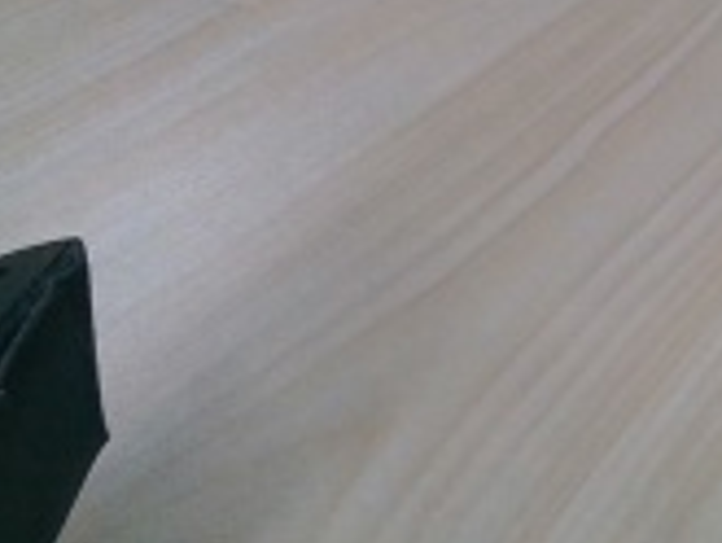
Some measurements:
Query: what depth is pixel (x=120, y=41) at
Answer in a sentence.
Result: From the viewpoint of this photo, pixel (x=120, y=41) is 0.169 m away.
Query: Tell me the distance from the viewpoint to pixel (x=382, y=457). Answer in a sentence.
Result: By my estimate, pixel (x=382, y=457) is 0.152 m from the camera.
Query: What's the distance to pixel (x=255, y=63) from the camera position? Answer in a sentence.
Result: Pixel (x=255, y=63) has a depth from the camera of 0.177 m.
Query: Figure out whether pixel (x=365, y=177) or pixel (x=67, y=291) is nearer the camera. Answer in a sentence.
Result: Of pixel (x=67, y=291) and pixel (x=365, y=177), the lower depth value goes to pixel (x=67, y=291).
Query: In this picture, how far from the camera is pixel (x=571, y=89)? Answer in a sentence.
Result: Relative to the camera, pixel (x=571, y=89) sits at a depth of 0.202 m.
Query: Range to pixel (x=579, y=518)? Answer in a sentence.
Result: From where the picture was taken, pixel (x=579, y=518) is about 0.159 m away.
